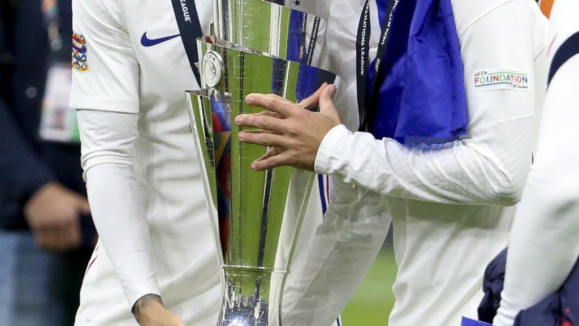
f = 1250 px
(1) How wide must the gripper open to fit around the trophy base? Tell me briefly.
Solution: 10 cm wide.
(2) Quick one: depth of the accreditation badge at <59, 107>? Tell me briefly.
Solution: I'd say 224 cm.
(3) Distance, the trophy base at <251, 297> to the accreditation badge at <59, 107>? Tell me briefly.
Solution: roughly 75 cm
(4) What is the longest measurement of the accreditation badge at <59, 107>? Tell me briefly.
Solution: Roughly 14 cm at its longest.
